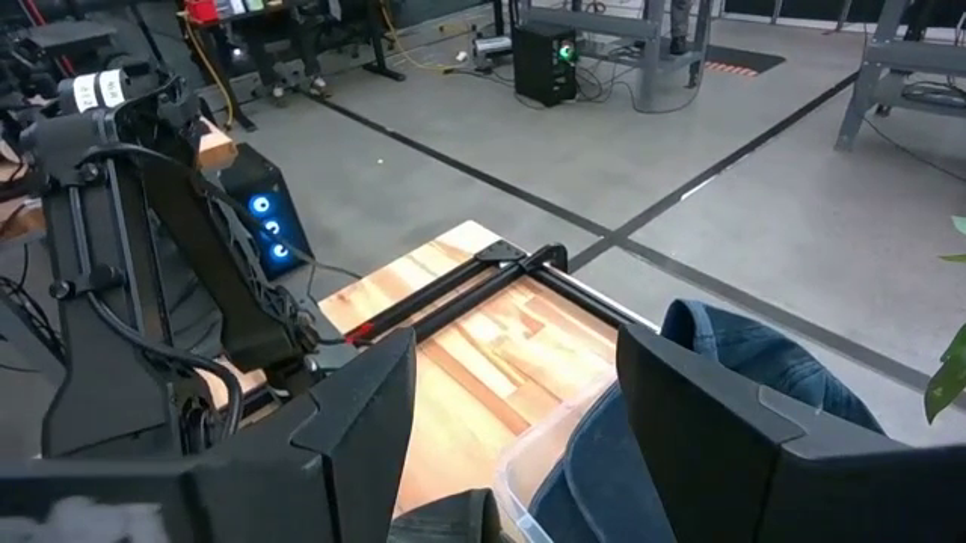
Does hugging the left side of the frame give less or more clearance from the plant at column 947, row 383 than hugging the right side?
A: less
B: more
B: more
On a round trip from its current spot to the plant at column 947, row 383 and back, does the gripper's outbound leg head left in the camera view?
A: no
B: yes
A: no
